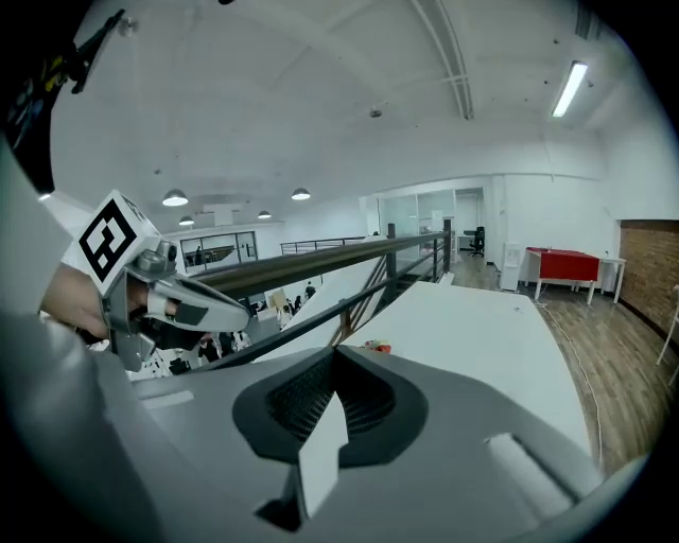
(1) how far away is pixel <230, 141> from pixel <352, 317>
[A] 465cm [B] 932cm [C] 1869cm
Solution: [A]
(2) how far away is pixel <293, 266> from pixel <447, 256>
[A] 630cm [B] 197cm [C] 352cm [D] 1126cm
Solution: [C]
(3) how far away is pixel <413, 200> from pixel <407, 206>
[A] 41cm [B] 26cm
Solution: [B]
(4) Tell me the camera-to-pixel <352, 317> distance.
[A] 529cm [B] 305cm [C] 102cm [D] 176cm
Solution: [B]
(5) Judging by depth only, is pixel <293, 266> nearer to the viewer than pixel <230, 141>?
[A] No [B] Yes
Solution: [B]
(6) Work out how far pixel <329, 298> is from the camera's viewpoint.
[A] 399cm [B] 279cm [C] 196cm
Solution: [B]
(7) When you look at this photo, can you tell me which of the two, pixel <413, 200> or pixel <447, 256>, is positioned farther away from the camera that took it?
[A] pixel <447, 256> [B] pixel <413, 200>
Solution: [B]
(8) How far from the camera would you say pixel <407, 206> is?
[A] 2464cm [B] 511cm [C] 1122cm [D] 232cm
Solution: [B]
